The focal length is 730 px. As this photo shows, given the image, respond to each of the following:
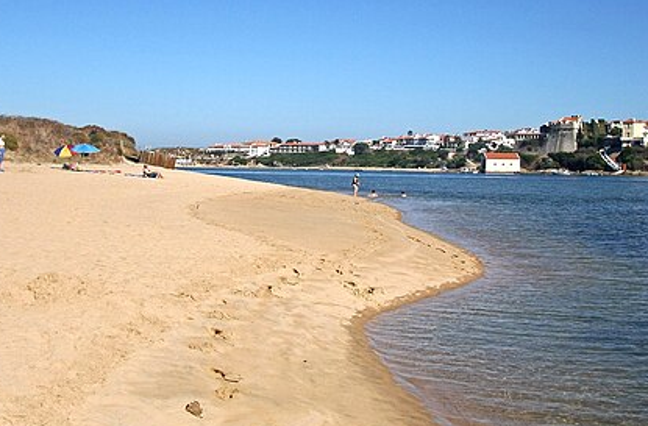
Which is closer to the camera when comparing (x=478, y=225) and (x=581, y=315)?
(x=581, y=315)

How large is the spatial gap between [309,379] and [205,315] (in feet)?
7.08

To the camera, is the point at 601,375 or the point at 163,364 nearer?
the point at 163,364

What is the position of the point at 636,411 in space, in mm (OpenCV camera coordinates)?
(3141, 1976, 7466)

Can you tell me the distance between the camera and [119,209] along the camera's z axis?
1949cm

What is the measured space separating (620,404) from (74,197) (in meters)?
18.1

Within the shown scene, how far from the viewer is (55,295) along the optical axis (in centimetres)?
845

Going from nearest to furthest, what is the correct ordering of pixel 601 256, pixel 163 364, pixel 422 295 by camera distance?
1. pixel 163 364
2. pixel 422 295
3. pixel 601 256

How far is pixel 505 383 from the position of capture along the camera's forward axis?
330 inches

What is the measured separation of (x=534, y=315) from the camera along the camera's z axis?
12.1m

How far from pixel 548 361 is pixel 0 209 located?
12.3 m

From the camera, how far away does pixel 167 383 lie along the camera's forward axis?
658cm

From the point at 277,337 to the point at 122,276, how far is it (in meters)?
2.54

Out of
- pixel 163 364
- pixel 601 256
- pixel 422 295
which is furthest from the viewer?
pixel 601 256

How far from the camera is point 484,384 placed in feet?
27.4

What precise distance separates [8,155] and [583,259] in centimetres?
4634

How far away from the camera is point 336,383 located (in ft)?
25.4

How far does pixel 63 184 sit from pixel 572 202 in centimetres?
3903

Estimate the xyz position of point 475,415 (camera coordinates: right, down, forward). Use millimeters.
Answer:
(1487, 1965, 7331)

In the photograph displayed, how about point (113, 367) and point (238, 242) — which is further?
point (238, 242)

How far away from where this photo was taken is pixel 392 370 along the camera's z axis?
28.6 feet

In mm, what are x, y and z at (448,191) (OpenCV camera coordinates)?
(11943, -2129, 69332)

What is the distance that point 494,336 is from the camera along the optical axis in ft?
34.8
